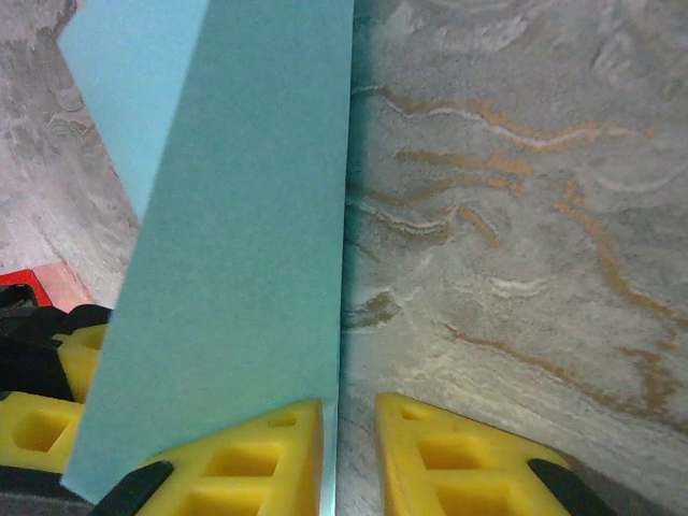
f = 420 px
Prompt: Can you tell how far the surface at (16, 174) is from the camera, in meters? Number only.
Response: 0.318

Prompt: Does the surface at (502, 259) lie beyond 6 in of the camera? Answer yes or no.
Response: no

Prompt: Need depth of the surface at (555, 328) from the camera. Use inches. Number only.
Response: 2.4

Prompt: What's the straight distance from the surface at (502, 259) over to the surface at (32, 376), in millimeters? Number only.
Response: 135

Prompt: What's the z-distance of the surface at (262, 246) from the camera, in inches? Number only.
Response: 2.9

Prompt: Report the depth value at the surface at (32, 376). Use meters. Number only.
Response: 0.123

